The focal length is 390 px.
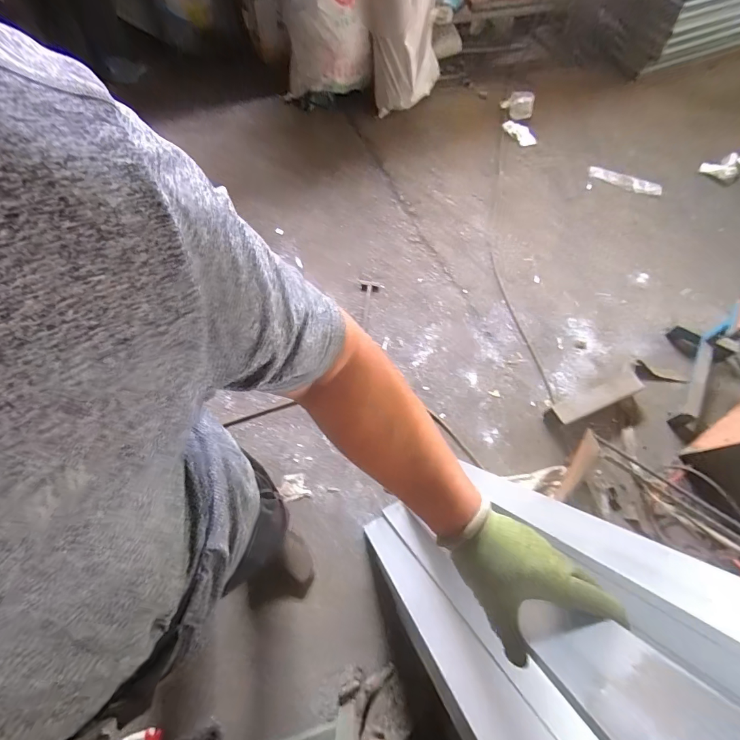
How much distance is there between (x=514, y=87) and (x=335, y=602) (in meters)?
2.44

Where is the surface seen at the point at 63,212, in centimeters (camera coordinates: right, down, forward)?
(-12.8, -6.6, 16.4)

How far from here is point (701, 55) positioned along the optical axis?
1.82 m

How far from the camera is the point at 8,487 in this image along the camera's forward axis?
7.14 inches

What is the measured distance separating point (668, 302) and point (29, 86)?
2054 millimetres

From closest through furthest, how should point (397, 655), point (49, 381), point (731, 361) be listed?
point (49, 381), point (397, 655), point (731, 361)

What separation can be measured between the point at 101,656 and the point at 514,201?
2.06 metres

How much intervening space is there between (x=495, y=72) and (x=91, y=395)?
262.8cm

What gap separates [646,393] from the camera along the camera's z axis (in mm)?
1457

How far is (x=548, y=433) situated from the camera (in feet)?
4.55

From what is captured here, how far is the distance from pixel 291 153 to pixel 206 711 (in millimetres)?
2294

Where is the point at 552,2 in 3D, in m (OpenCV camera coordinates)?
(0.815, -1.646, 1.751)

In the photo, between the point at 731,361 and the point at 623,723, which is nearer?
the point at 623,723

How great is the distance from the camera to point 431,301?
1.66 m

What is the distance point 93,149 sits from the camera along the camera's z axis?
174 mm

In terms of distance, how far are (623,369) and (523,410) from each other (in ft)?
1.46

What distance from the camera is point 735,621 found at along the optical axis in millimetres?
377

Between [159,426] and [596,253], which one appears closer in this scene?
[159,426]

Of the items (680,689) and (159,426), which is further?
(680,689)

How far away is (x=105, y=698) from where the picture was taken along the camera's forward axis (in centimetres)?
31.9

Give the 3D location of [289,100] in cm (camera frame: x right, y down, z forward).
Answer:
(-43.1, -145.2, 210.7)

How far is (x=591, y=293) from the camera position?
1.66 metres

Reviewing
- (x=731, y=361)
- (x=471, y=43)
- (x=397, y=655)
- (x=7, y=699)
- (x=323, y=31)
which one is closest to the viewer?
(x=7, y=699)
